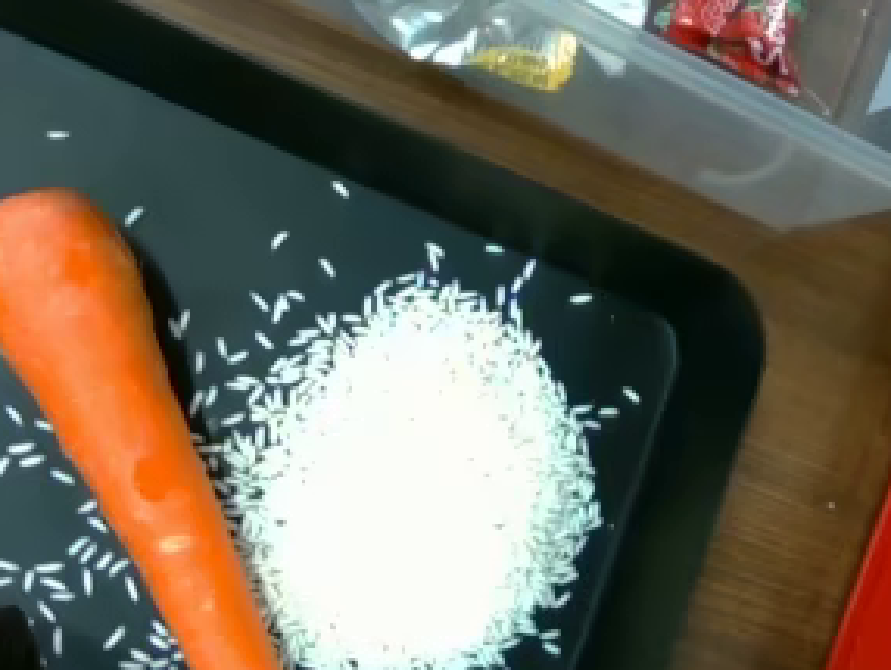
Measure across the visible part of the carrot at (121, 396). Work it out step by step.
Actual size ≈ 13.7 cm
Endpoints: (4, 201), (280, 661)
Size in pixels = √((280 − 4)² + (661 − 201)²) = 536 px
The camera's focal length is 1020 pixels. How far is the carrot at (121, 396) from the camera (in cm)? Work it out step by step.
Depth = focal length × actual size / size in pixels = 1020 × 13.7 / 536 = 26.1 cm
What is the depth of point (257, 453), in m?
0.29
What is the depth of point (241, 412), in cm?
28.7
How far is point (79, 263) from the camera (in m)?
0.25
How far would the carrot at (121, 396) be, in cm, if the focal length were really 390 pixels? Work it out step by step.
Depth = focal length × actual size / size in pixels = 390 × 13.7 / 536 = 10.0 cm
